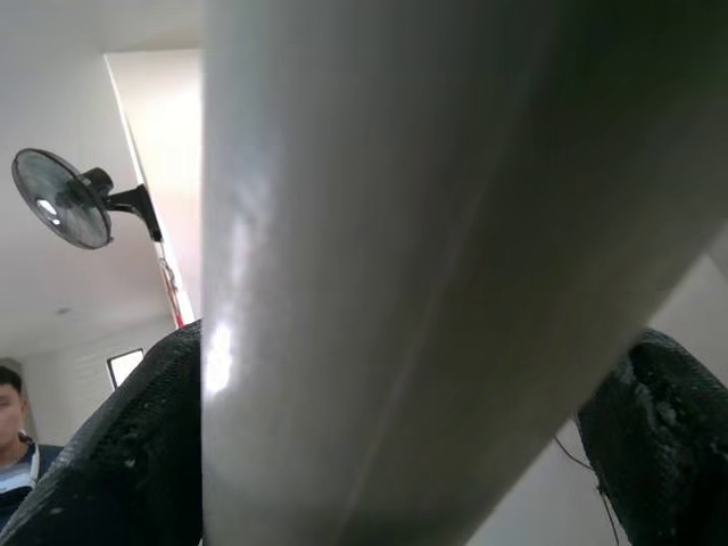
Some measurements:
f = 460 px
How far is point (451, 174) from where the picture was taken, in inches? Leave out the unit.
1.9
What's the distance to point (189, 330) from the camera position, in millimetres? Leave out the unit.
74
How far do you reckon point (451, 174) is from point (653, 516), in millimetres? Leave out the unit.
57
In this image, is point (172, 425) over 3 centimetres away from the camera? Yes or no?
Yes.
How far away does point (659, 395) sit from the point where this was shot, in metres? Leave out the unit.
0.064
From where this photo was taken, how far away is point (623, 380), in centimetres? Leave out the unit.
7.0
